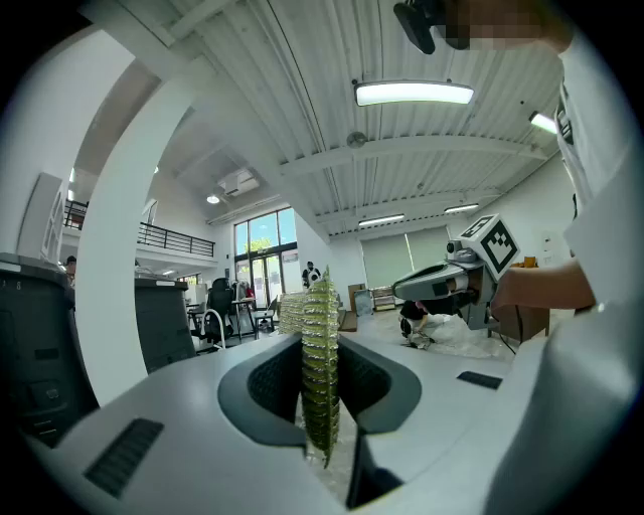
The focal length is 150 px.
### What distance separates the surface at column 189, row 334 from the camera in m? No need to be exact.
0.7

### What depth does the camera see the surface at column 365, row 160 at in m? No need to be exact.
1.9

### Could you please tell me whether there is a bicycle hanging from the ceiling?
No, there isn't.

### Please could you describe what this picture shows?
A wide-angle view from a gripper shows a ridged, translucent greenish-yellow object between its dark jaws, with a person's arm, another device bearing a black-and-white marker, and a bright, high-ceilinged workspace beyond.

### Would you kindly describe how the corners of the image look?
Dark, with fisheye-style vignetting.

